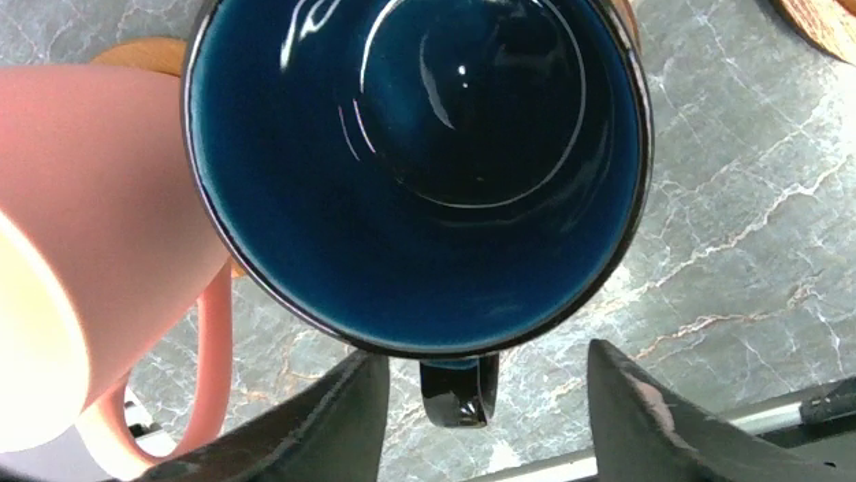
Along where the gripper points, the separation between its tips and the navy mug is 6.8cm.
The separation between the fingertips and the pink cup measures 9.3cm.
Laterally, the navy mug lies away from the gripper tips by 2.0cm left.
